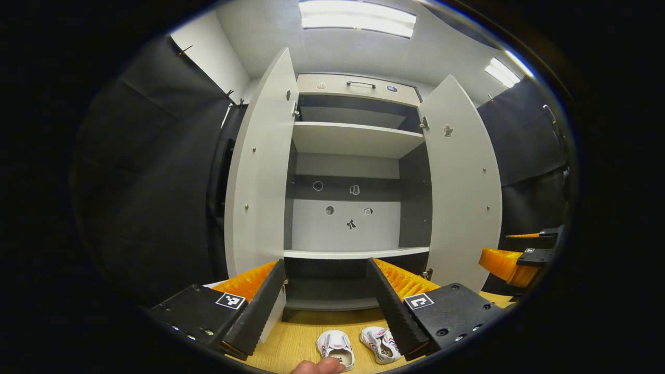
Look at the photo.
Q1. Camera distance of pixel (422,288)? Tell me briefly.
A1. It's roughly 3.2in from the lens.

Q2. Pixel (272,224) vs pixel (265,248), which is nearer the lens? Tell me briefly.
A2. Pixel (265,248), by the look of it.

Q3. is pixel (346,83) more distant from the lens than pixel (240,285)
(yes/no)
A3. yes

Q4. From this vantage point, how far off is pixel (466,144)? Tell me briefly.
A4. Roughly 11.8in from the viewpoint.

